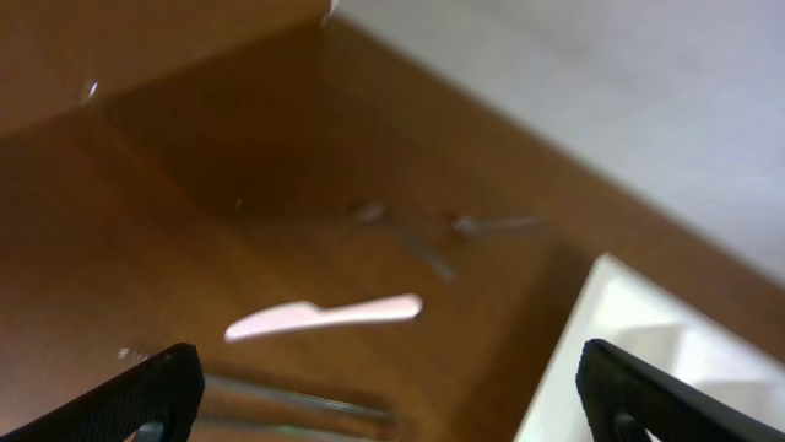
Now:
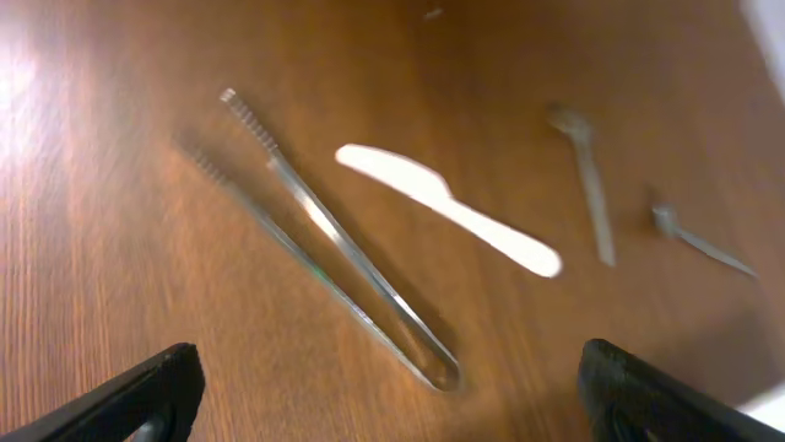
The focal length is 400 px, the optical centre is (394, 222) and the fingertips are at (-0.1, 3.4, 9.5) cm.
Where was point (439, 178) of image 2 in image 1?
[305, 303]
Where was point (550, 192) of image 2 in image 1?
[384, 260]
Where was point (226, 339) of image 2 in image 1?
out of view
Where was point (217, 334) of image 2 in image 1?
out of view
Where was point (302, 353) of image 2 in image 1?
out of view
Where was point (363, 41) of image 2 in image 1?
[201, 252]
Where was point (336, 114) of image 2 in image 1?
[209, 313]
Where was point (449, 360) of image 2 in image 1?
[389, 417]
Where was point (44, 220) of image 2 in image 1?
out of view
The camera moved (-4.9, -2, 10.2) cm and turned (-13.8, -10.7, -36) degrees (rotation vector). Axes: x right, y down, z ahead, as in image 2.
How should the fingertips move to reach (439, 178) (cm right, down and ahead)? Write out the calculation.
In image 1: (305, 303)
Lens distortion: small
Corrected for the turn = (305, 303) rotated by (13.8, 10.7, 36) degrees = (377, 168)
Shift in x = 377 − 439 = -62 px
Pixels from centre = 377 − 394 = -17 px
Depth = (focal length × move right − pixels from centre × move ahead) / shift = (400 × (-4.9) − (-17) × 10.2) / (-62) = (-1960 − (-173.4)) / (-62) = -1786.6 / (-62) = 28.8 cm
Right of the camera = (x − centre x) × depth / focal length = (439 − 394) × 28.8 / 400 = 3.2 cm
Down from the camera = (y − centre y) × depth / focal length = (178 − 222) × 28.8 / 400 = -3.2 cm
From the fingertips = (right, down, depth) − fingertips = (3.2, -3.2, 28.8) − (-0.1, 3.4, 9.5) = (3.3, -6.6, 19.3) cm
Between the fingers? no
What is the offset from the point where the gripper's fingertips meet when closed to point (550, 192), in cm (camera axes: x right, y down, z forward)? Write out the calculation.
In image 1: (384, 260)
Lens distortion: small
Corrected for the turn = (384, 260) rotated by (13.8, 10.7, 36) degrees = (464, 179)
Shift in x = 464 − 550 = -86 px
Pixels from centre = 464 − 394 = 70 px
Depth = (focal length × move right − pixels from centre × move ahead) / shift = (400 × (-4.9) − 70 × 10.2) / (-86) = (-1960 − 714) / (-86) = -2674 / (-86) = 31.1 cm
Right of the camera = (x − centre x) × depth / focal length = (550 − 394) × 31.1 / 400 = 12.1 cm
Down from the camera = (y − centre y) × depth / focal length = (192 − 222) × 31.1 / 400 = -2.3 cm
From the fingertips = (right, down, depth) − fingertips = (12.1, -2.3, 31.1) − (-0.1, 3.4, 9.5) = (12.2, -5.7, 21.6) cm
Between the fingers? no
